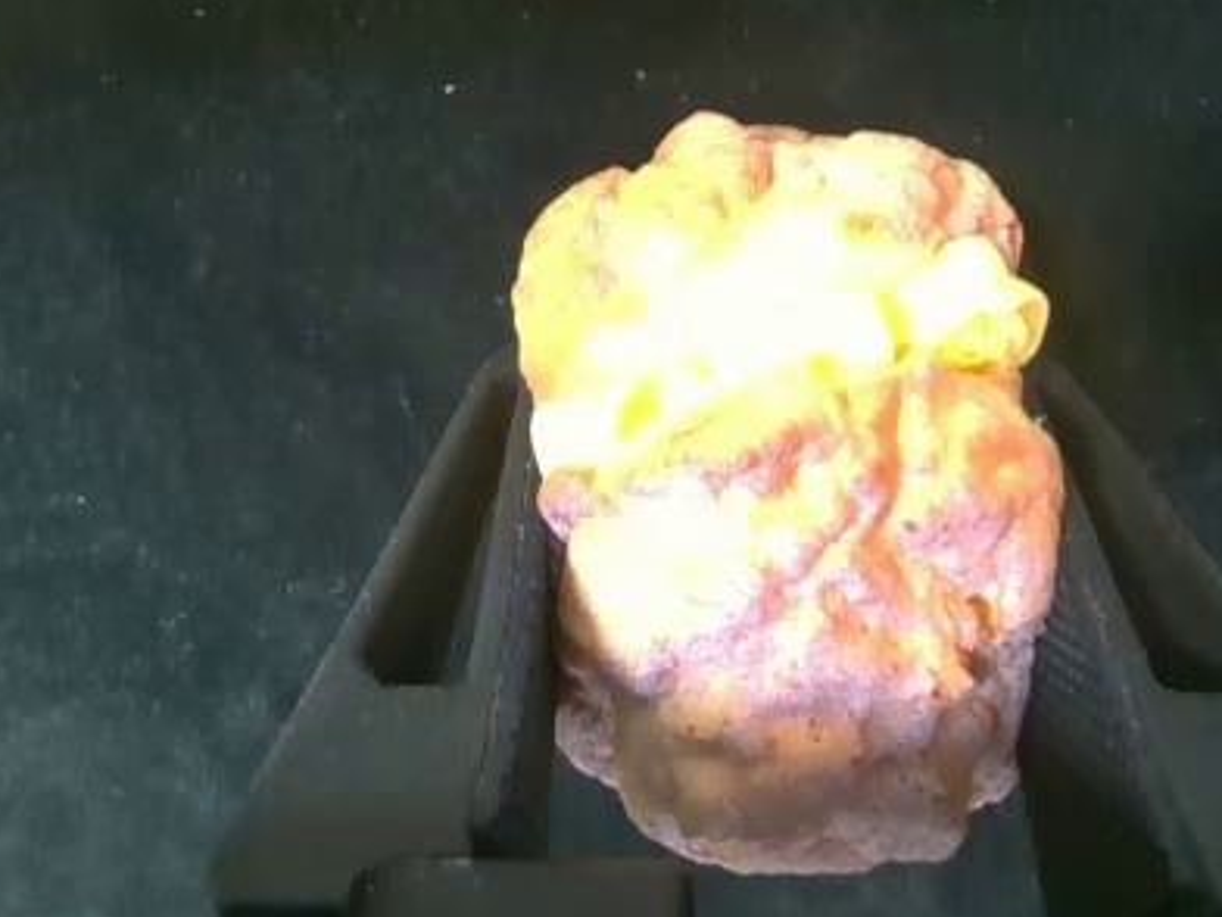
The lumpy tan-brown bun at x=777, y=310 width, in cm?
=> 4.7 centimetres.
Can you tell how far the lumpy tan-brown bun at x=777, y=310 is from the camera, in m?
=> 0.091 metres.
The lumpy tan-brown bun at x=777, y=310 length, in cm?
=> 7.1 centimetres.
